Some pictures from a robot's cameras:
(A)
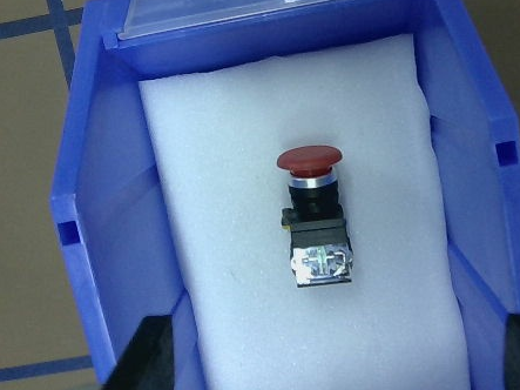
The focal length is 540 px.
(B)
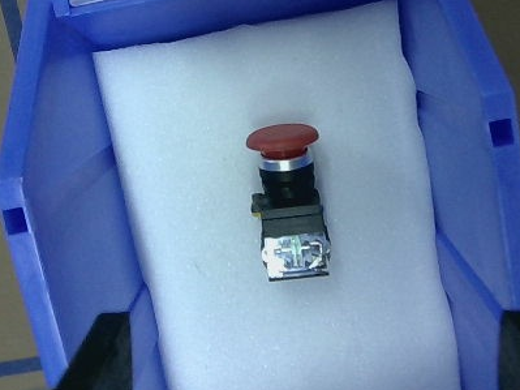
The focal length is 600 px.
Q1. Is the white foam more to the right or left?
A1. Right.

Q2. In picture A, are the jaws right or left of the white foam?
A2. Left.

